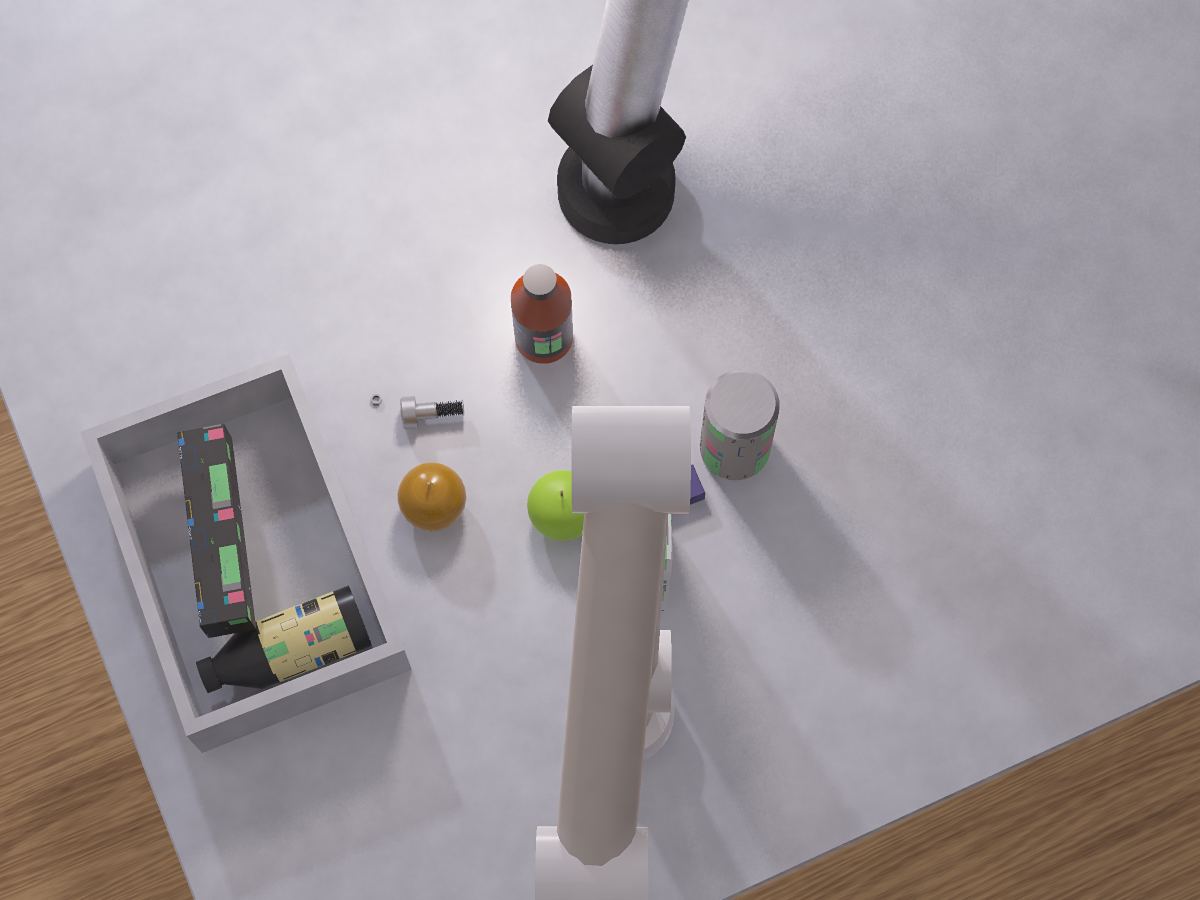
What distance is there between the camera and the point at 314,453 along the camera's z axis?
191.4 cm

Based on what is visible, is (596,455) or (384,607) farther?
(384,607)

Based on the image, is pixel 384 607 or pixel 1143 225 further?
pixel 1143 225

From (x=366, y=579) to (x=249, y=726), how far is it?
0.167 metres

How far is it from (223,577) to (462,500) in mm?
227

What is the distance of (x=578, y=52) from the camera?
6.998 feet

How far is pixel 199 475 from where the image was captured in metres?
1.900

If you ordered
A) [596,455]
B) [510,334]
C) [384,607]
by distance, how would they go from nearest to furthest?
[596,455], [384,607], [510,334]

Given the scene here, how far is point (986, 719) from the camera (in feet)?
6.262

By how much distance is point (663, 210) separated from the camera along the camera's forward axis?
2.041 metres

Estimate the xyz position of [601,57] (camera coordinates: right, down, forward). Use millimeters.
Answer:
(1, -338, 1835)

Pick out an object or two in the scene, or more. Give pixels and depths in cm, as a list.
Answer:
- bottle (288,643): 187.2 cm

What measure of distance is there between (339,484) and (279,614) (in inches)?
5.00

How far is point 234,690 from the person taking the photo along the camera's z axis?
6.287 ft

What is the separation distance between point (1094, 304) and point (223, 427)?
0.831 m

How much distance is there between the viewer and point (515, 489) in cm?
198.1

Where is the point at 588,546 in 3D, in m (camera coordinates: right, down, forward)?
(-0.007, 0.061, 1.357)

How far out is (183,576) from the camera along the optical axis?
195.2 cm
